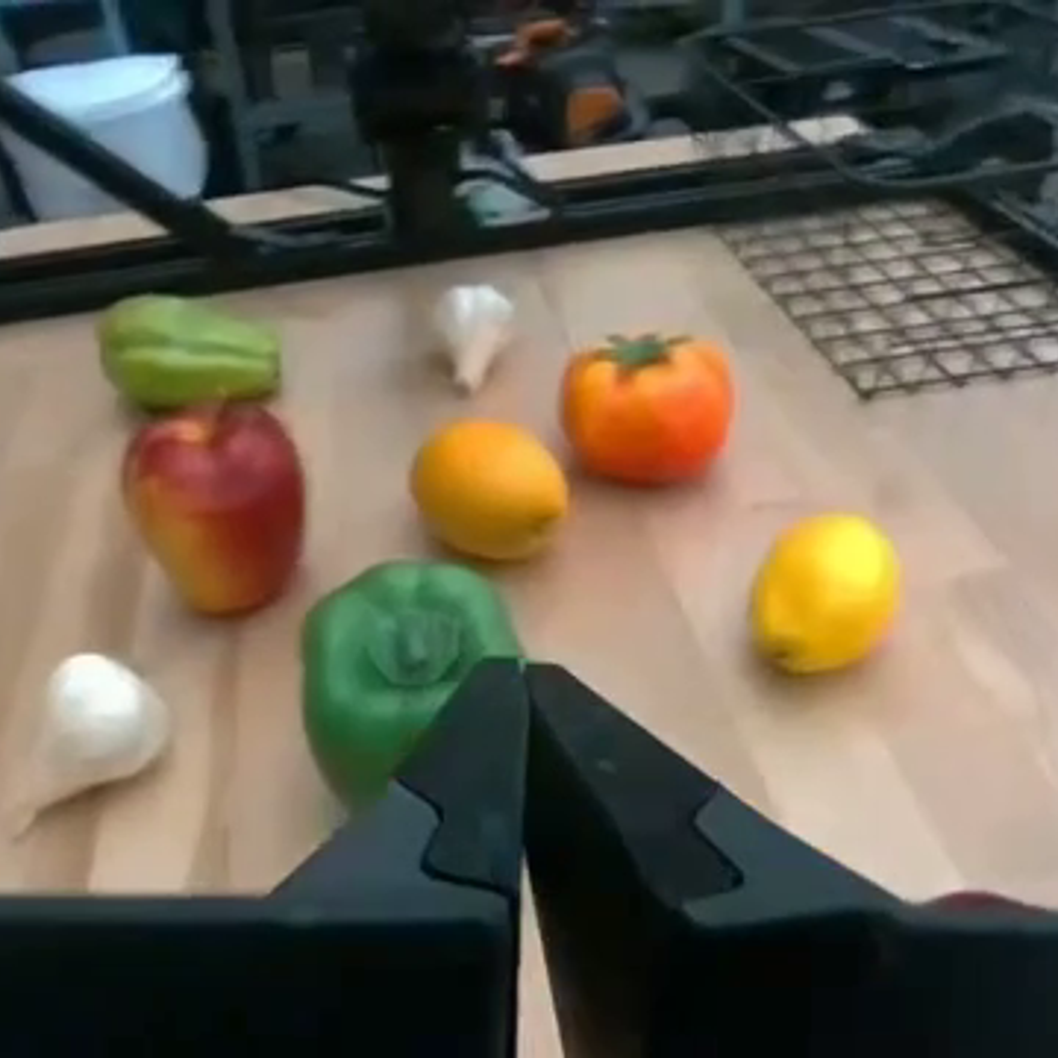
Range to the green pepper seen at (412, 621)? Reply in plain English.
The camera depth at the green pepper seen at (412, 621) is 0.299 meters.
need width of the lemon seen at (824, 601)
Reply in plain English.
In reality, the lemon seen at (824, 601) is 0.050 meters wide.
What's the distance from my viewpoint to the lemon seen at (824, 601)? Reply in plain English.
The lemon seen at (824, 601) lies at roughly 0.340 meters from the camera.
